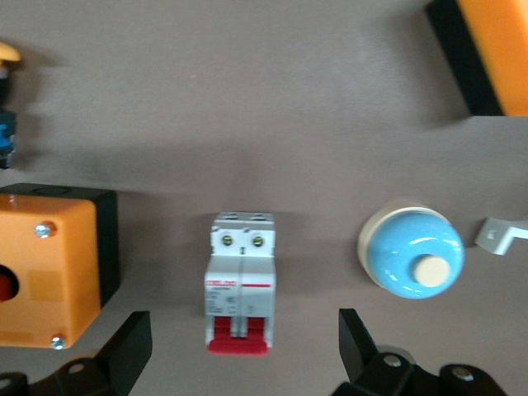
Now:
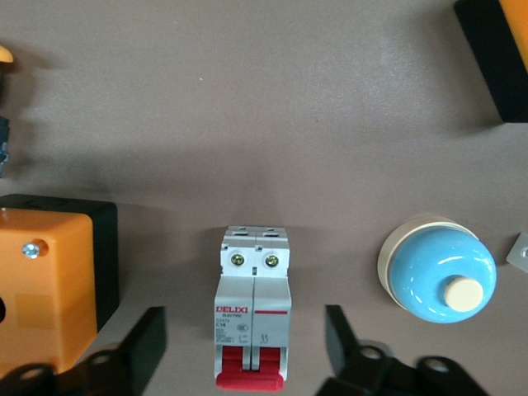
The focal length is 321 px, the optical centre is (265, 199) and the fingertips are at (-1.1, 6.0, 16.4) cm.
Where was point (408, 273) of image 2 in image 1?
[384, 253]
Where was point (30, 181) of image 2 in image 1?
[36, 170]
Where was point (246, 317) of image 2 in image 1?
[234, 290]
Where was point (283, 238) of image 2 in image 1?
[269, 222]
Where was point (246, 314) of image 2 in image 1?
[235, 287]
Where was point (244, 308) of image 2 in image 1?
[233, 282]
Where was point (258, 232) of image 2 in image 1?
[247, 216]
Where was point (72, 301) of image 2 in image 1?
[78, 278]
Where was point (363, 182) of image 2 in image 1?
[344, 171]
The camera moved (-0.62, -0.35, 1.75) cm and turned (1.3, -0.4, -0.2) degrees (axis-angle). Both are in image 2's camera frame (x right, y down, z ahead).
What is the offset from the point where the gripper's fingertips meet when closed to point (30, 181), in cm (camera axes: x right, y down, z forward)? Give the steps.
Same point in image 1: (36, 170)
Lens distortion: small
Without the rotation = (36, 170) rotated by (-1.3, 0.4, 0.2) degrees = (40, 177)
Parallax in x = 40 - 30 = 10 px
Pixels from centre = 40 - 265 = -225 px
Depth = (focal length * move right - pixels from centre * move ahead) / parallax = (321 * (-0.62) - (-225) * 1.75) / 10 = (-199.02 - (-393.75)) / 10 = 194.73 / 10 = 19.5 cm
Right of the camera: about -14.5 cm
Down from the camera: about -1.1 cm
From the fingertips = (right, down, depth) - fingertips = (-14.5, -1.1, 19.5) - (-1.1, 6.0, 16.4) = (-13.4, -7.1, 3.1) cm
If I closed now, would that point be between the fingertips? no
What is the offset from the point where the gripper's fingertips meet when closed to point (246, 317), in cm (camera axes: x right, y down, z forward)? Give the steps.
Same point in image 1: (234, 290)
Lens distortion: small
Without the rotation = (234, 290) rotated by (-1.3, 0.4, 0.2) degrees = (236, 298)
Parallax in y = 298 - 317 = -19 px
Pixels from centre = 298 - 199 = 99 px
Depth = (focal length * move down - pixels from centre * move ahead) / parallax = (321 * (-0.35) - 99 * 1.75) / (-19) = (-112.35 - 173.25) / (-19) = -285.6 / (-19) = 15.0 cm
Right of the camera = (x - centre x) * depth / focal length = (246 - 265) * 15.0 / 321 = -0.9 cm
Down from the camera = (y - centre y) * depth / focal length = (317 - 199) * 15.0 / 321 = 5.5 cm
From the fingertips = (right, down, depth) - fingertips = (-0.9, 5.5, 15.0) - (-1.1, 6.0, 16.4) = (0.2, -0.5, -1.4) cm
If I closed now, would that point be between the fingertips? yes
